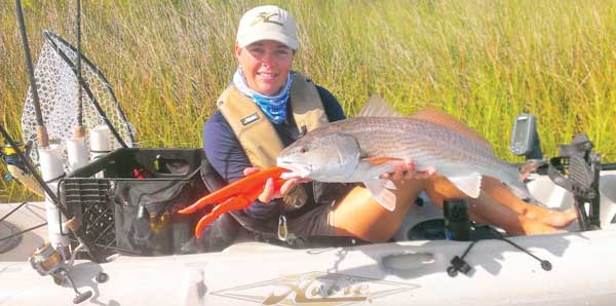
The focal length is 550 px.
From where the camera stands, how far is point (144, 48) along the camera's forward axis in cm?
559

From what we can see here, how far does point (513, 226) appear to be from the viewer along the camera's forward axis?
3.15 m

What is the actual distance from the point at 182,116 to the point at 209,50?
77 cm

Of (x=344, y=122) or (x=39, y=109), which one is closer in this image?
(x=344, y=122)

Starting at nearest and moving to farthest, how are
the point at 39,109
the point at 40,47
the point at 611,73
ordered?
1. the point at 39,109
2. the point at 611,73
3. the point at 40,47

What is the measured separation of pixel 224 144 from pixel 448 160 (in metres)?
1.15

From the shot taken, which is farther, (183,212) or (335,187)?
(335,187)

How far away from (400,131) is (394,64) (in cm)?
336

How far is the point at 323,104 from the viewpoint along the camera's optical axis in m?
3.20

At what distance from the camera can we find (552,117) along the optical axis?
4.86 m

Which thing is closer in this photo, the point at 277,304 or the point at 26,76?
the point at 277,304

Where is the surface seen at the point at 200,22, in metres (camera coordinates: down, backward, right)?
(-1.36, -5.70, -1.12)

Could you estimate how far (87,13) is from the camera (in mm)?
6129

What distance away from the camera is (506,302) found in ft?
8.04

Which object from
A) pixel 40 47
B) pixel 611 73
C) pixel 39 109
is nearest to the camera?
pixel 39 109

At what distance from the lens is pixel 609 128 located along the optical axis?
466 cm

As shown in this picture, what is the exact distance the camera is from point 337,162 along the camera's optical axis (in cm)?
221

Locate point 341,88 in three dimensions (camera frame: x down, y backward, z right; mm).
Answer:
(-638, -5438, 332)

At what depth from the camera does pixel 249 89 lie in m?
2.93

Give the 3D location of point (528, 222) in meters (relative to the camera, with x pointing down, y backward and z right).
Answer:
(0.40, -3.13, 1.26)

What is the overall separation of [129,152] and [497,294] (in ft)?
7.56

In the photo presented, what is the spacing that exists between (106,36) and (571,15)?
480 cm

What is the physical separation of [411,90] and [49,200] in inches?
136
